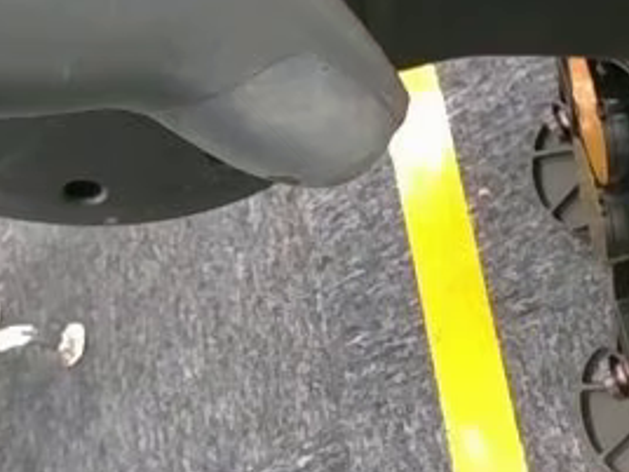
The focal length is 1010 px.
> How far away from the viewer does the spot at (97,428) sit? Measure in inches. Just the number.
48.8
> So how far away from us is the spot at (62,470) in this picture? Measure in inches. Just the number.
50.0
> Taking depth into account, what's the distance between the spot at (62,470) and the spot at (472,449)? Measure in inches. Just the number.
25.0
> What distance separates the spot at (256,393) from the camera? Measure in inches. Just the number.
41.5
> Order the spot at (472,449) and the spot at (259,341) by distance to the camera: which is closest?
spot at (472,449)
